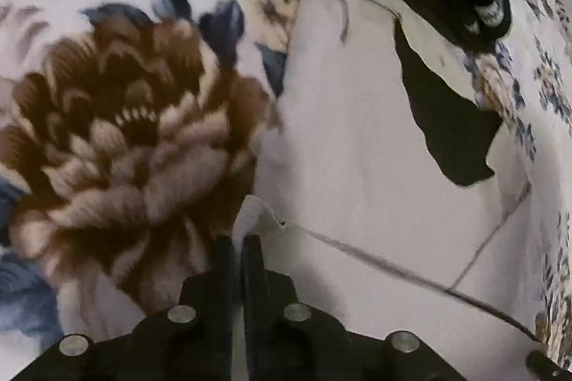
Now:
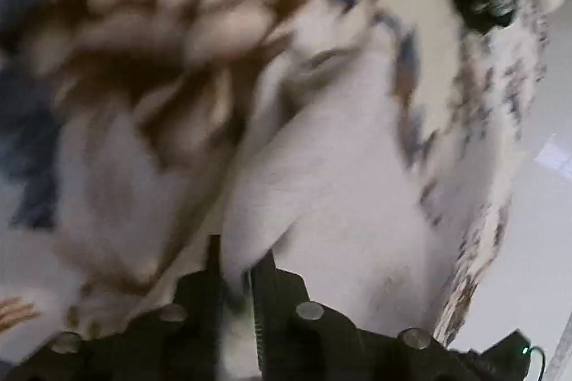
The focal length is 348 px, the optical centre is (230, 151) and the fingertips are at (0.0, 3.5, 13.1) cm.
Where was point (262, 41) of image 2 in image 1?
[226, 175]
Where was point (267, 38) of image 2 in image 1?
[230, 169]
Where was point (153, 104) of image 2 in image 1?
[128, 262]
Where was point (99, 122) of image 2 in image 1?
[85, 287]
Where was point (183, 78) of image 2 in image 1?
[151, 233]
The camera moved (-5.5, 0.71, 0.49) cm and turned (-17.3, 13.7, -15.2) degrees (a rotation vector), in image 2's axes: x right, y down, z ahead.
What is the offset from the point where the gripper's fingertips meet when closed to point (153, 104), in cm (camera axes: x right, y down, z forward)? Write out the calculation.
Match in image 1: (128, 262)
Lens distortion: small
With the camera's turn undone = (128, 262) rotated by (17.3, -13.7, 15.2) degrees = (21, 116)
Parallax in x = 21 - 153 = -132 px
Pixels from centre = 21 - 230 = -209 px
Depth = (focal length * move right - pixels from centre * move ahead) / parallax = (348 * (-5.5) - (-209) * 0.49) / (-132) = (-1914 - (-102.41)) / (-132) = -1811.59 / (-132) = 13.7 cm
Right of the camera = (x - centre x) * depth / focal length = (153 - 230) * 13.7 / 348 = -3.0 cm
Down from the camera = (y - centre y) * depth / focal length = (104 - 151) * 13.7 / 348 = -1.9 cm
Offset = (right, down, depth) - fingertips = (-3.0, -1.9, 13.7) - (0.0, 3.5, 13.1) = (-3.0, -5.4, 0.6) cm
Between the fingers? no
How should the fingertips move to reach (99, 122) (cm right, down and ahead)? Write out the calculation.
Match in image 1: (85, 287)
Lens distortion: too large to triangulate
Depth: about 11.7 cm
Right of the camera: about -4.7 cm
Down from the camera: about -1.0 cm
Offset = (right, down, depth) - fingertips = (-4.7, -1.0, 11.7) - (0.0, 3.5, 13.1) = (-4.7, -4.5, -1.4) cm
Between the fingers? no
